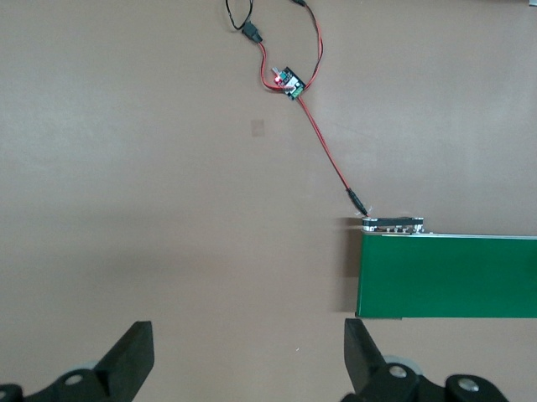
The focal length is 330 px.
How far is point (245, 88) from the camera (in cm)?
57.9
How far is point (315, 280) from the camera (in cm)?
63.1
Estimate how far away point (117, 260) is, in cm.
60.5
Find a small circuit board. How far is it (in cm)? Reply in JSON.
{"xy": [286, 79], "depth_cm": 57.4}
